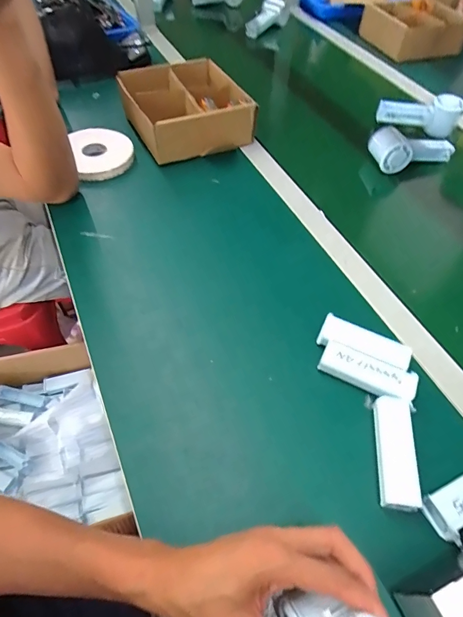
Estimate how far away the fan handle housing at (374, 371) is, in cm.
42.6
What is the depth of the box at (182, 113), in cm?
69.8
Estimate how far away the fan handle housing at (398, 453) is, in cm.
37.0
